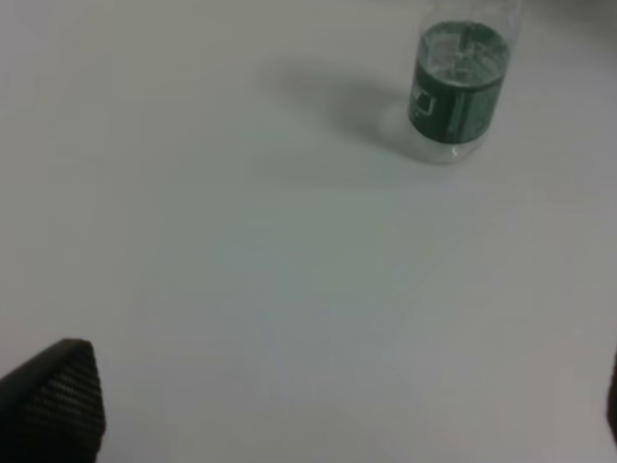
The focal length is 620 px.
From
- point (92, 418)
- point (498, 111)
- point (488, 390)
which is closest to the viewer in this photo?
point (92, 418)

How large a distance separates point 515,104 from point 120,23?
1.030 feet

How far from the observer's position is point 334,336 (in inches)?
13.52

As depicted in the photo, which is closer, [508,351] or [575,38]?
[508,351]

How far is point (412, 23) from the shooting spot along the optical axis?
50.7cm

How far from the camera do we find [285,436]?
0.310 meters

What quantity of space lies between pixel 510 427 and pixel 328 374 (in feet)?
0.313

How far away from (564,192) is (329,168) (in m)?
0.152

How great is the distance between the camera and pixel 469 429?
1.023 feet

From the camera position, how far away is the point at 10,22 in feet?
1.666

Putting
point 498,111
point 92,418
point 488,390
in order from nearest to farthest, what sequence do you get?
1. point 92,418
2. point 488,390
3. point 498,111

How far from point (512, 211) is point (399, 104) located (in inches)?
4.55

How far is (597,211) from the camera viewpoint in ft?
1.289

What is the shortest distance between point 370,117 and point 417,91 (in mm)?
58

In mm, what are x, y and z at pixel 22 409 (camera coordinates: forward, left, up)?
(100, 46, -28)

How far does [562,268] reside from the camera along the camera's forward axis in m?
0.369

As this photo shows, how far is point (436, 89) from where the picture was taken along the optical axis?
0.373 metres

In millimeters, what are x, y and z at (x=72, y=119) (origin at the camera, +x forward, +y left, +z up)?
(442, 165, 79)

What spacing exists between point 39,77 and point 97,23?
73mm

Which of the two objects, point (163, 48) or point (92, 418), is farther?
point (163, 48)

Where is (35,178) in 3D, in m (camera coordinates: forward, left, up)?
(0.411, 0.178, 0.034)

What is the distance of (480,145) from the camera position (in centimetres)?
42.0
